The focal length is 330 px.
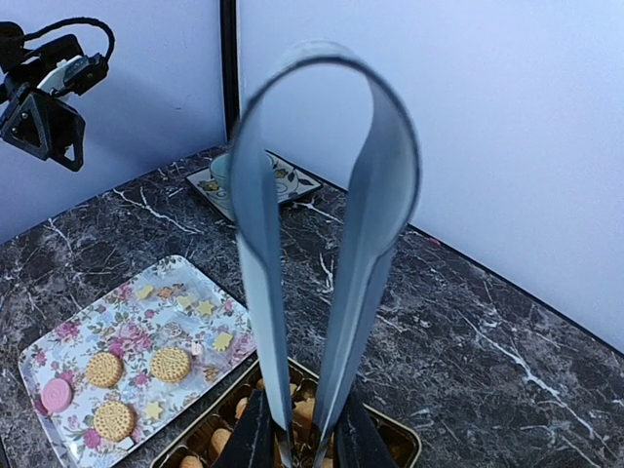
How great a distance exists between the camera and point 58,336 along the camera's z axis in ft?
1.165

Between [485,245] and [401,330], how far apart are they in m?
0.241

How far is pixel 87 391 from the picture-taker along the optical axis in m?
0.309

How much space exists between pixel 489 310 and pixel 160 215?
58.5cm

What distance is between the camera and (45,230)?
1.757 feet

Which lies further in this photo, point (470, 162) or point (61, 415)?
point (470, 162)

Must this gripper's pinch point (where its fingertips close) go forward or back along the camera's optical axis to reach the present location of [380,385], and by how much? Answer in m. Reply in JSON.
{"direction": "forward", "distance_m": 0.258}

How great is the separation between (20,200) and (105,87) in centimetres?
30.7

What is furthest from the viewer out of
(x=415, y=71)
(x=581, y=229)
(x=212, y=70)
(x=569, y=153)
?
(x=212, y=70)

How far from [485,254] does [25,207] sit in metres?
0.927

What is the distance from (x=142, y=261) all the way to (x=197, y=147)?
17.72 inches

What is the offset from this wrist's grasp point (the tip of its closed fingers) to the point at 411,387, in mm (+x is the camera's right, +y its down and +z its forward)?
(126, 126, 254)

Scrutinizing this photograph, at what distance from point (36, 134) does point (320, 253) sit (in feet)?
1.411

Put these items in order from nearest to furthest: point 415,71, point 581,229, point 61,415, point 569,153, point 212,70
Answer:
point 61,415, point 569,153, point 581,229, point 415,71, point 212,70

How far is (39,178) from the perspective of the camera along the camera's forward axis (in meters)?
0.553

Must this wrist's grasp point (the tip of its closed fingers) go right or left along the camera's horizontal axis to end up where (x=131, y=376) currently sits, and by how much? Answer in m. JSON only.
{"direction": "left", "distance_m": 0.203}

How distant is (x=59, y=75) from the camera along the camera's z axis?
291 millimetres

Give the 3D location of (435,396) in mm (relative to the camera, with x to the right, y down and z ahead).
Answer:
(154, 188, 338)

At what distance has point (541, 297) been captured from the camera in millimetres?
469

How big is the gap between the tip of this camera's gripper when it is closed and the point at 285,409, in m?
0.025

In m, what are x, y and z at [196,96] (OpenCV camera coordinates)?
(-0.269, -0.350, 0.765)

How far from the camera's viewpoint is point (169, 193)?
2.111ft

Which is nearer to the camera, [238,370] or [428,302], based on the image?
[238,370]

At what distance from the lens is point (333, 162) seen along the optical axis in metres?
0.696

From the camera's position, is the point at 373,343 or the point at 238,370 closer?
the point at 238,370

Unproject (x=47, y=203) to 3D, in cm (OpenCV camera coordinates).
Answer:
(-56.6, -7.0, 58.8)

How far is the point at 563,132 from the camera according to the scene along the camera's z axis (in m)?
0.351
